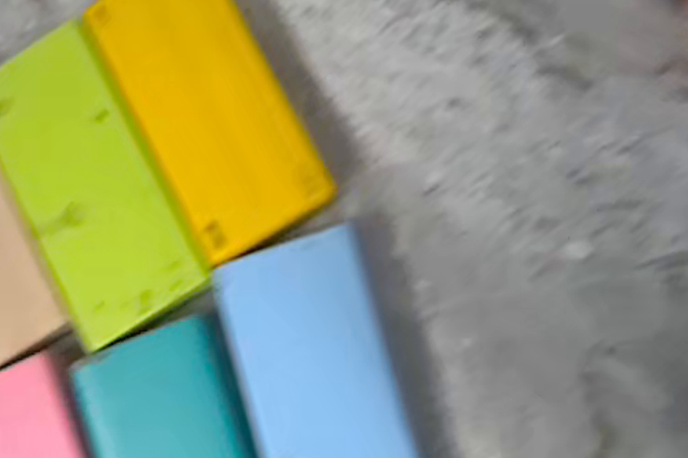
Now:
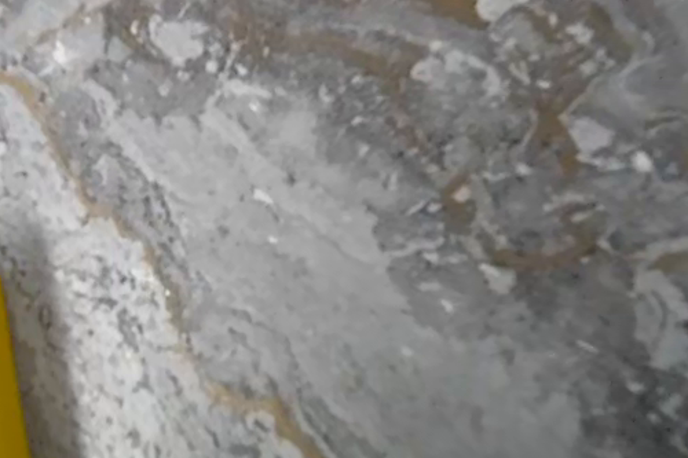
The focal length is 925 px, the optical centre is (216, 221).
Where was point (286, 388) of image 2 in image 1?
out of view
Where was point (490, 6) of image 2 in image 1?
out of view
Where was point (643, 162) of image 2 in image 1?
out of view
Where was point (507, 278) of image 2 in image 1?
out of view
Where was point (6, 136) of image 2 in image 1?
out of view
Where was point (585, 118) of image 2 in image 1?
out of view
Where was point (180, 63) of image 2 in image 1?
out of view
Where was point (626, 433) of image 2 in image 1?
out of view
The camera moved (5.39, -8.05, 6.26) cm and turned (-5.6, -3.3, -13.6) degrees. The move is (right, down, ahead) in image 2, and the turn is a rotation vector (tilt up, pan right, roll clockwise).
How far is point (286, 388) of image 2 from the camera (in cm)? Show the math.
Same point in image 1: out of view, so can't triangulate
Estimated depth ≈ 12.3 cm
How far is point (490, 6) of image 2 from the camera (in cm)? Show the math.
Same point in image 1: out of view, so can't triangulate
Estimated depth ≈ 11.9 cm
